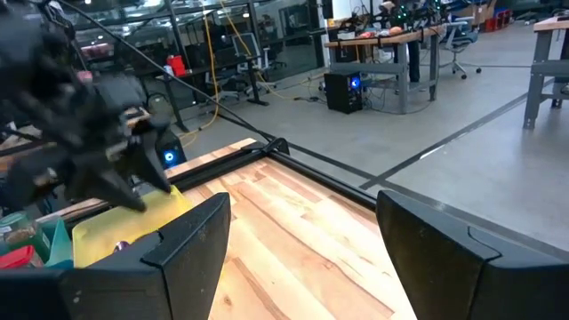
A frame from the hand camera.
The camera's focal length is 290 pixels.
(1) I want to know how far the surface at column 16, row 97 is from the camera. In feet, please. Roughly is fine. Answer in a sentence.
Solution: The distance from the camera to the surface at column 16, row 97 is 1 foot.
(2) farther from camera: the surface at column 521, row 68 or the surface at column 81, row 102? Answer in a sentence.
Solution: Depth comparison of the surface at column 521, row 68 and the surface at column 81, row 102: the farther is the surface at column 521, row 68.
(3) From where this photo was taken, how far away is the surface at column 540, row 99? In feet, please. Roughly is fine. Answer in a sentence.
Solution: The surface at column 540, row 99 appears at a camera distance of 8 feet.
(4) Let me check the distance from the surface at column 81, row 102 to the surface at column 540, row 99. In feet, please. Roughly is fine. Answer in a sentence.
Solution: The Euclidean distance from the surface at column 81, row 102 to the surface at column 540, row 99 measures 11 feet.
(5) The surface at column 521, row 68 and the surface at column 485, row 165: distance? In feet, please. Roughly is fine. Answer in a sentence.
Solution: Between the surface at column 521, row 68 and the surface at column 485, row 165, the distance is 10 feet.
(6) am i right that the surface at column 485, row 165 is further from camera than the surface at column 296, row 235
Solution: yes
